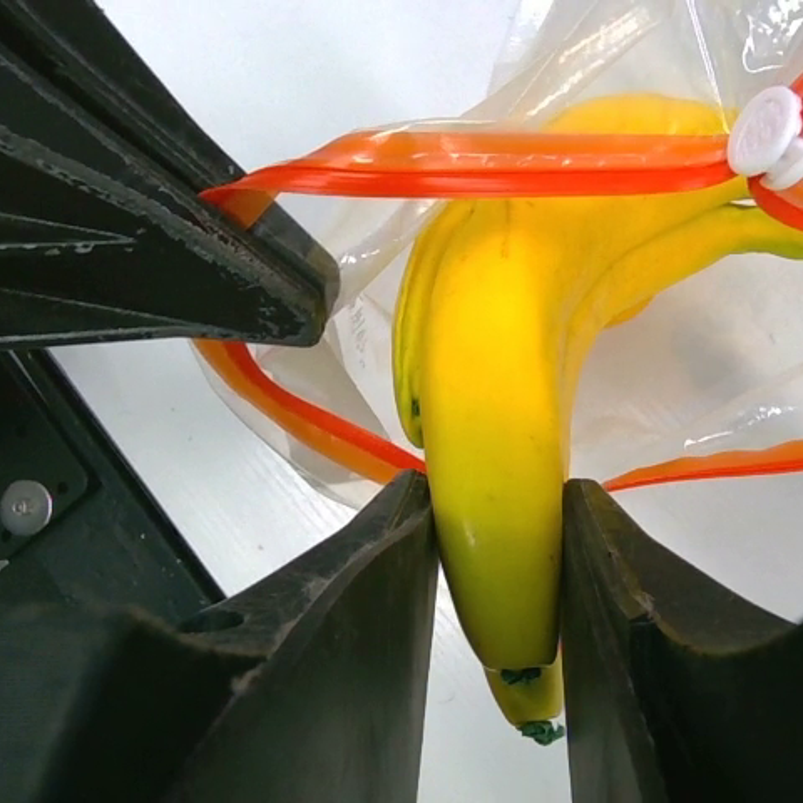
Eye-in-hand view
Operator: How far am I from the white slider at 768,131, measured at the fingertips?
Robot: 3.3 in.
